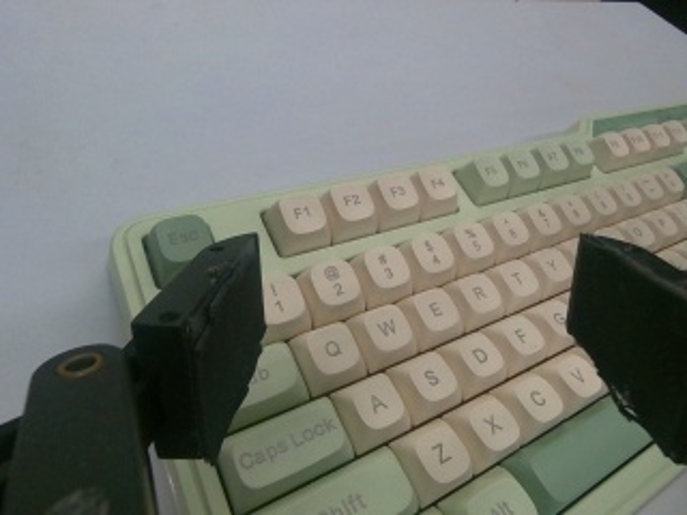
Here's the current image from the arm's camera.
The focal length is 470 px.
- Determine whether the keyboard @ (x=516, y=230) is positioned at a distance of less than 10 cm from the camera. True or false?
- false
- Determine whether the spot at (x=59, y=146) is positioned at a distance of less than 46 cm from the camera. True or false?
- true
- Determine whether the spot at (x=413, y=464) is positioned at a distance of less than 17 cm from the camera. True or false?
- true
